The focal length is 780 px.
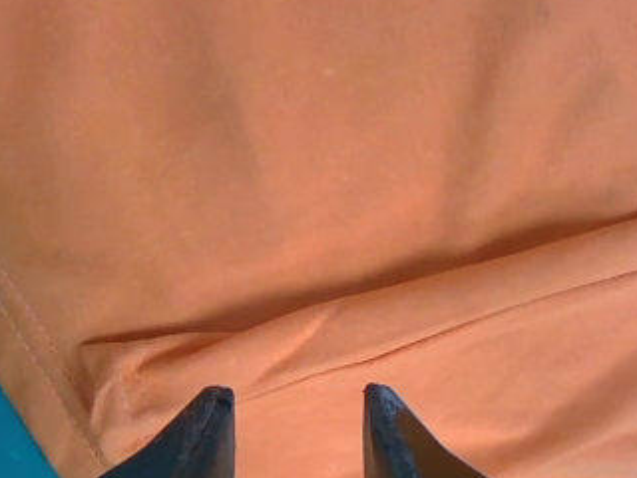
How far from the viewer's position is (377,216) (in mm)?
213

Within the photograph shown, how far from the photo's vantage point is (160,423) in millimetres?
205

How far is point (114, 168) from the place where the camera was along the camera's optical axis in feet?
0.620

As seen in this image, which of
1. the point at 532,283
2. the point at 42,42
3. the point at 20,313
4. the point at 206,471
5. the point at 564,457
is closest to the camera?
the point at 206,471

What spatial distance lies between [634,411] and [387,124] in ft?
0.437

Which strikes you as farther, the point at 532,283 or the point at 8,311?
the point at 532,283

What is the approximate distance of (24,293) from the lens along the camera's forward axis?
0.193 m

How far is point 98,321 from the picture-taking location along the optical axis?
201mm

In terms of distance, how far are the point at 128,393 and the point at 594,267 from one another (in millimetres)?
137

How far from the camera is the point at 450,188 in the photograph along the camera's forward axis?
0.708ft

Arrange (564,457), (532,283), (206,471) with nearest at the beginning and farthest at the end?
(206,471)
(532,283)
(564,457)

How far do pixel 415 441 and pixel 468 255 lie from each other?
119 mm

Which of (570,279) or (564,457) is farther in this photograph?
(564,457)

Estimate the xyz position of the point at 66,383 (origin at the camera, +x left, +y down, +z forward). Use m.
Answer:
(0.068, 0.039, 0.205)

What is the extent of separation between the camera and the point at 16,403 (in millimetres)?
204

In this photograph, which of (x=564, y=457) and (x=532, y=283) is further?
(x=564, y=457)

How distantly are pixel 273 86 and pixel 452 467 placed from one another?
0.117 meters

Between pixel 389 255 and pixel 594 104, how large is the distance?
0.069m

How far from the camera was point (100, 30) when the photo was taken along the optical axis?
177mm

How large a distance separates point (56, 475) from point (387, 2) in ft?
0.513

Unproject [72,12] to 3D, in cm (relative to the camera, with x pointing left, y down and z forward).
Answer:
(5.4, -5.0, 17.4)

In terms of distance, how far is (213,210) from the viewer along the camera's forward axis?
20.0 centimetres

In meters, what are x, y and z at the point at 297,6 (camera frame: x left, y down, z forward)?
(0.005, -0.054, 0.188)
